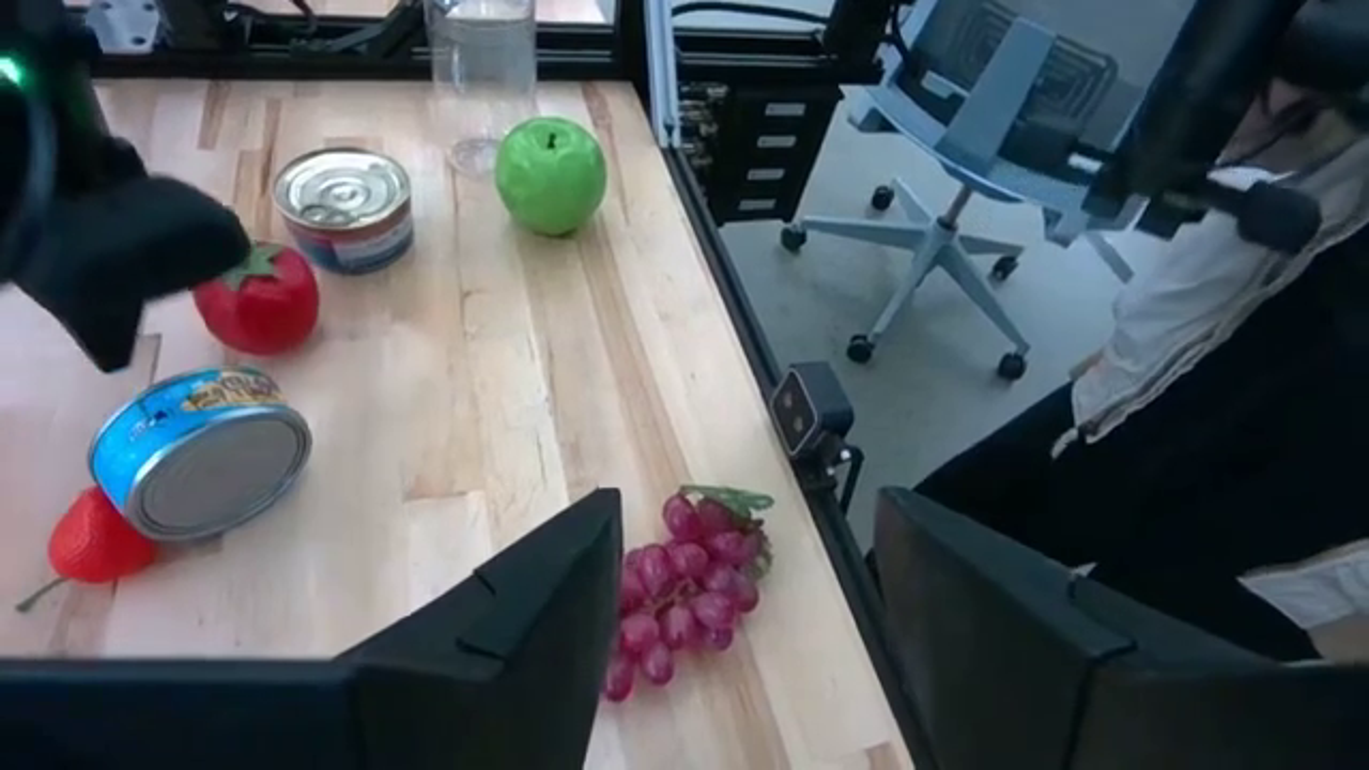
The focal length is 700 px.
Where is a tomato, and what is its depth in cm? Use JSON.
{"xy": [262, 300], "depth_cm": 38.4}
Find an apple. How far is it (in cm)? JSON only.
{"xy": [550, 174], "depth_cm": 47.9}
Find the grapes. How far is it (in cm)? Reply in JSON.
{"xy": [681, 591], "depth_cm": 34.0}
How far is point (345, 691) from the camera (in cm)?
3.5
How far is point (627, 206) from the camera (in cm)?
56.7
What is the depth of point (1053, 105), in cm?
126.0
